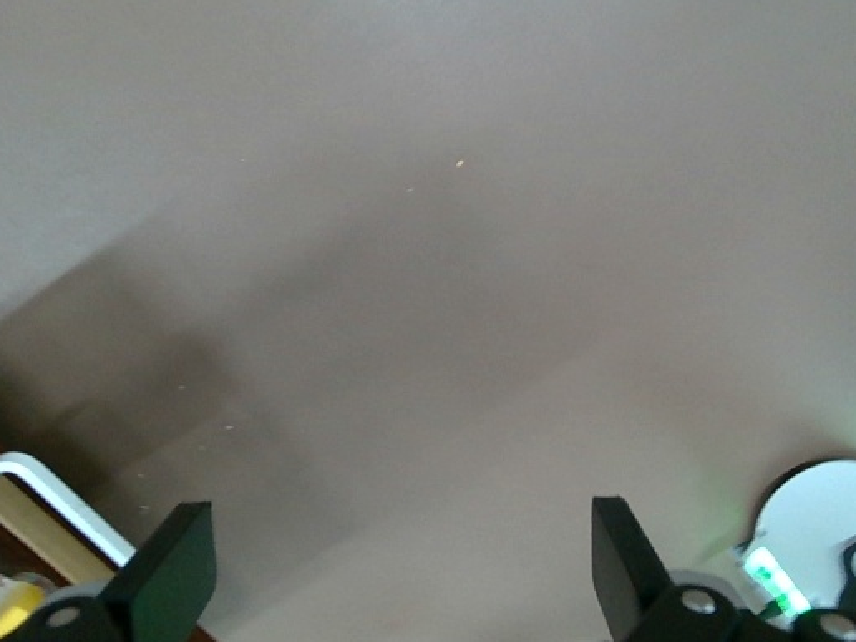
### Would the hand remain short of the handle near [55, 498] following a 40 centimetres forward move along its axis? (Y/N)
N

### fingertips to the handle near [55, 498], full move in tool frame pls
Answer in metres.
left 0.244, down 0.114, forward 0.245

